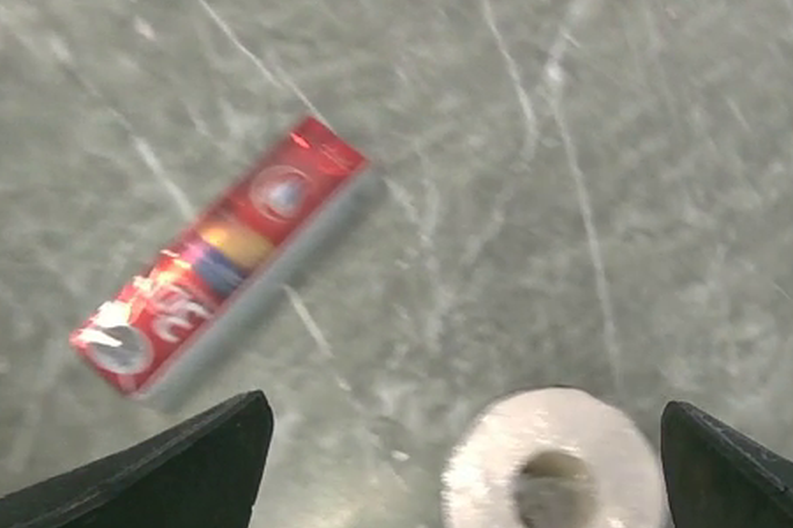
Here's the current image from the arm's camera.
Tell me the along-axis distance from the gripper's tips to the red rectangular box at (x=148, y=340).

About 16 centimeters

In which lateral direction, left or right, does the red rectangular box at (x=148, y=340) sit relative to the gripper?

Left

